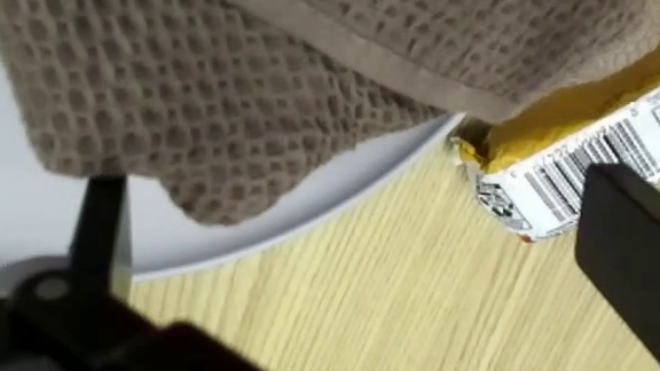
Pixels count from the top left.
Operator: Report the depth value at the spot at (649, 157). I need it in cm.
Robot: 25.8
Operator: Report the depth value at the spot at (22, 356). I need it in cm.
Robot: 10.1
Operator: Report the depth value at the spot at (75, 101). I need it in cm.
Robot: 13.3
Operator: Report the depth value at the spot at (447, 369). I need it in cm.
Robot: 35.4
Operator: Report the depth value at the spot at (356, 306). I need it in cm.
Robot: 31.9
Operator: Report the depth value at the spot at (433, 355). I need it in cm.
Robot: 34.6
